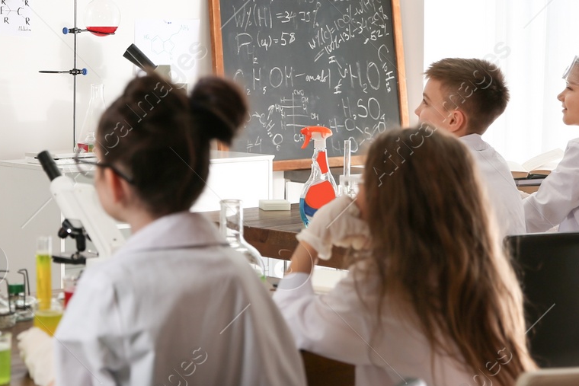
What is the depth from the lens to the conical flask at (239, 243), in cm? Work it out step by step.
Edges: (229, 198), (261, 278)
Physical span parallel to the image plane ~ 16.6 cm
Apparent span = sqrt((261 - 229)**2 + (278 - 198)**2) = 86 px
Focal length ~ 1070 px
Depth = focal length * physical span / apparent span = 1070 * 16.6 / 86 = 206.5 cm
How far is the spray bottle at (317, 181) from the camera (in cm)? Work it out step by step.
Edges: (310, 126), (308, 223)
Physical span parallel to the image plane ~ 26.7 cm
Apparent span = sqrt((310 - 308)**2 + (223 - 126)**2) = 97 px
Depth = focal length * physical span / apparent span = 1070 * 26.7 / 97 = 294.5 cm
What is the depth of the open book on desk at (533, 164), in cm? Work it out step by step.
Edges: (509, 168), (564, 152)
Physical span parallel to the image plane ~ 20.7 cm
Apparent span = sqrt((564 - 509)**2 + (168 - 152)**2) = 57 px
Depth = focal length * physical span / apparent span = 1070 * 20.7 / 57 = 388.6 cm
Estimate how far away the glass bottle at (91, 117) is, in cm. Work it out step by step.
Edges: (100, 82), (82, 153)
Physical span parallel to the image plane ~ 28.5 cm
Apparent span = sqrt((100 - 82)**2 + (153 - 82)**2) = 73 px
Depth = focal length * physical span / apparent span = 1070 * 28.5 / 73 = 417.7 cm
